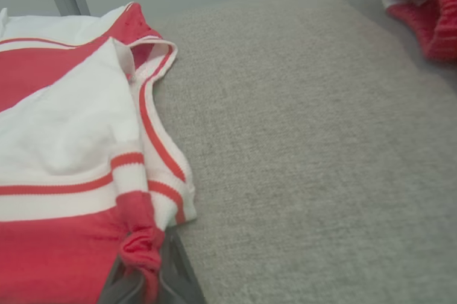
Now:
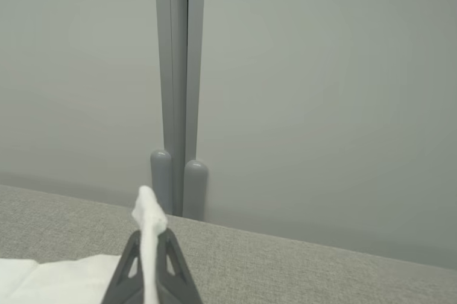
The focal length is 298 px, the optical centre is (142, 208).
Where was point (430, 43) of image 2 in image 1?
out of view
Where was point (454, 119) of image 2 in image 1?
out of view
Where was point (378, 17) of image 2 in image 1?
out of view
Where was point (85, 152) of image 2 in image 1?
hidden
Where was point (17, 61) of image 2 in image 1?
out of view
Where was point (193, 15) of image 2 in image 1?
out of view
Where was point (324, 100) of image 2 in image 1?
out of view
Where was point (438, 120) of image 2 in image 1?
out of view
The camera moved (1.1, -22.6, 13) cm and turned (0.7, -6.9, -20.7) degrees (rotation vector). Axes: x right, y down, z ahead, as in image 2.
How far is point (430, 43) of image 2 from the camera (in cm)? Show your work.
Match in image 1: out of view, so can't triangulate
Depth ≈ 28.5 cm
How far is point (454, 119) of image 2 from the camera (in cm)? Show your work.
Match in image 1: out of view, so can't triangulate
Depth ≈ 31.7 cm
